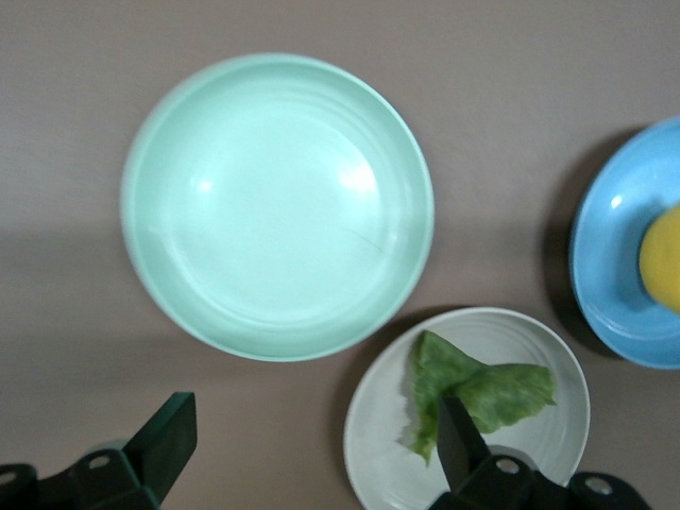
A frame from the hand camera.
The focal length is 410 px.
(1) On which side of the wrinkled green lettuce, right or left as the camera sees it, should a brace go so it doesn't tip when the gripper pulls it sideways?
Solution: left
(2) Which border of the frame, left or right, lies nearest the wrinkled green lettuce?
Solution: right
